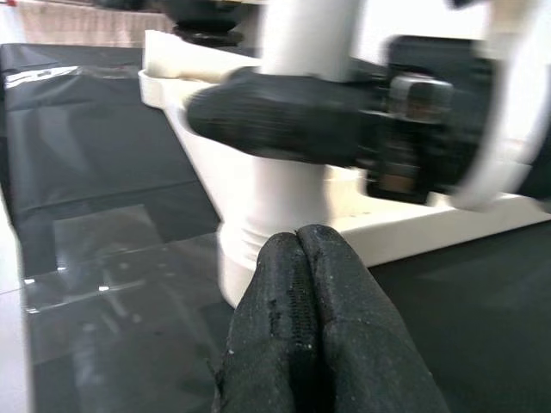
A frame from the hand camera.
The 3D distance between the spot at <137, 261> and the spot at <263, 147> comes to 12 centimetres.
Comparing the spot at <263, 147> and the spot at <137, 261>, the smaller distance from the camera belongs to the spot at <263, 147>.
The 3D distance between the spot at <61, 304> and the spot at <142, 377> comes to 6 centimetres.
From the lens, the spot at <142, 377> is about 14 centimetres away.
The image puts the spot at <160, 336> at a depth of 16 centimetres.
In this image, the depth of the spot at <90, 332> is roughly 15 centimetres.
